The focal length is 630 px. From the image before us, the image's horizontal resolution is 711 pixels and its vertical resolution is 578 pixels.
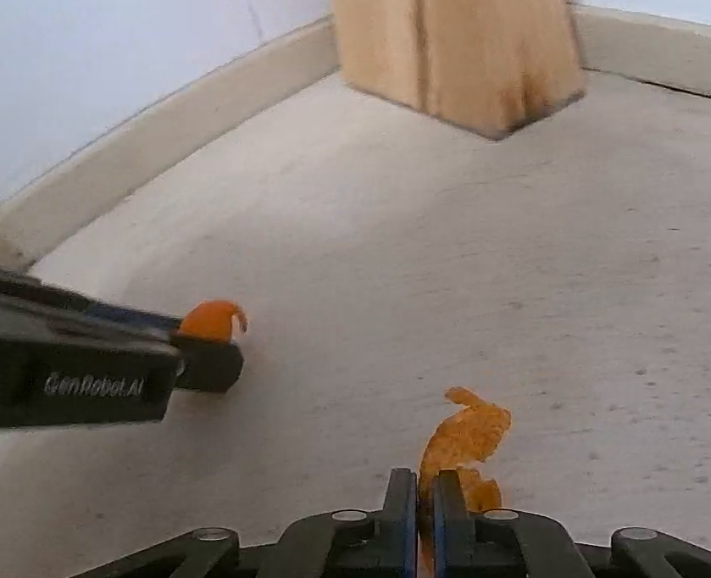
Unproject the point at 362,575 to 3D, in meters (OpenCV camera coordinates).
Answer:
(0.000, 0.041, 0.085)

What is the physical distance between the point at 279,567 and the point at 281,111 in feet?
1.29

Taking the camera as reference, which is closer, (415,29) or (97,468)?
(97,468)

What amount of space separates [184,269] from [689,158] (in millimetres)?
257

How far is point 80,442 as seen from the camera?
23.6cm

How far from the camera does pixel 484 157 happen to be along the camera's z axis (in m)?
0.32

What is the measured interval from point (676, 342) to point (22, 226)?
0.36 m

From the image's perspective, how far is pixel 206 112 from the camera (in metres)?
0.42

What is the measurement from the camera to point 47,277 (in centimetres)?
34.8

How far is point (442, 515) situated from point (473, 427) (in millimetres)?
76

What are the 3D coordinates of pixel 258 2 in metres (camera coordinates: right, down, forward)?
(-0.074, -0.207, 0.422)

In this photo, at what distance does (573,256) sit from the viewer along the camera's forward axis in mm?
244

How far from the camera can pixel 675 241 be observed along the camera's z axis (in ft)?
0.77

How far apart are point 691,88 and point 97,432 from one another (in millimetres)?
363

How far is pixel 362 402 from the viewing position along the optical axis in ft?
0.70

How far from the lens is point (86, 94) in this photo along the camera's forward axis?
0.37 metres

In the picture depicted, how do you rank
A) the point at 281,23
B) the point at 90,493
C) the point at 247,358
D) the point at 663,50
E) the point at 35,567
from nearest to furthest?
the point at 35,567 → the point at 90,493 → the point at 247,358 → the point at 663,50 → the point at 281,23

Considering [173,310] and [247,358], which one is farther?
[173,310]

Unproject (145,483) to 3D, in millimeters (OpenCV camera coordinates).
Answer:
(-77, 68, 212)

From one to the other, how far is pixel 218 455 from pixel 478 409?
9.2 cm

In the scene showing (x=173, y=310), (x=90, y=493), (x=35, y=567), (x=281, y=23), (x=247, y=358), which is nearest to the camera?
(x=35, y=567)

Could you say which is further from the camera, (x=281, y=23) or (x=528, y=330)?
(x=281, y=23)

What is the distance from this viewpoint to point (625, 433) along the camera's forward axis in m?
0.18
